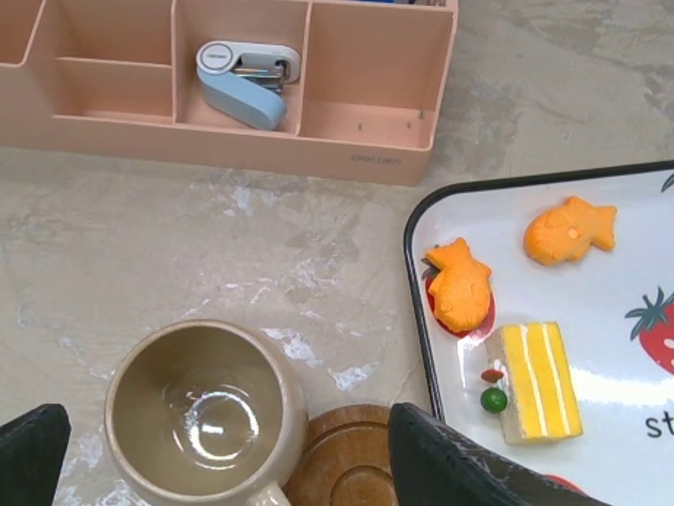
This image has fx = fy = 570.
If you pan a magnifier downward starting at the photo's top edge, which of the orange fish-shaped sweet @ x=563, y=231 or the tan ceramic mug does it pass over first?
the orange fish-shaped sweet

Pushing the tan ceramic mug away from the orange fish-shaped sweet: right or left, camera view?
left

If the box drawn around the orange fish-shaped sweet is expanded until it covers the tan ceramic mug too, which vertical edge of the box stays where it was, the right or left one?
right

